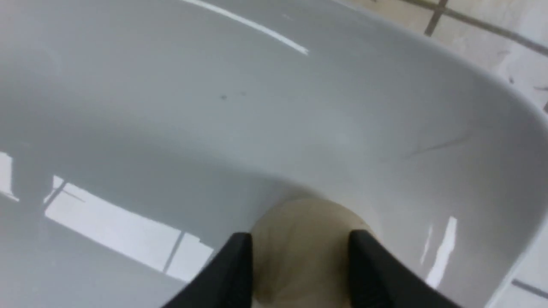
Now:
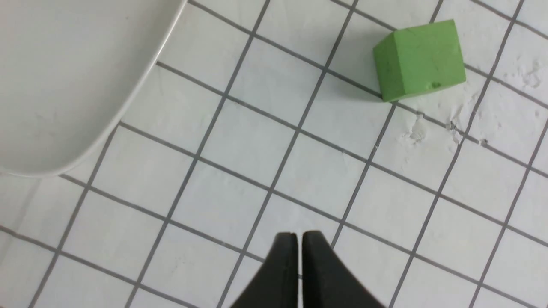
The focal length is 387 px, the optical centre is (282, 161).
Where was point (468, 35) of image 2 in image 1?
out of view
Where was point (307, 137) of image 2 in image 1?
out of view
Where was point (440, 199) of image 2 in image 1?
out of view
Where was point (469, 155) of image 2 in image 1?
out of view
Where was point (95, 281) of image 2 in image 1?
out of view
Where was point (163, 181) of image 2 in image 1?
out of view
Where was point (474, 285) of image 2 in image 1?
out of view
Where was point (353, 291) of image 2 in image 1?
on the gripper
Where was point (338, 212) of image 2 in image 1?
out of view
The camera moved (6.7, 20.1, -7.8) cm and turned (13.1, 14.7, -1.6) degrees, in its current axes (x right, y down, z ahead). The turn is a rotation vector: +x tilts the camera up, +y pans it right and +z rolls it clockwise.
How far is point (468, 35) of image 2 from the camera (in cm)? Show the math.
Same point in image 1: out of view, so can't triangulate
Estimated depth ≈ 24.8 cm
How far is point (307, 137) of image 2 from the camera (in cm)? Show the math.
Same point in image 1: out of view, so can't triangulate
Estimated depth ≈ 23.8 cm
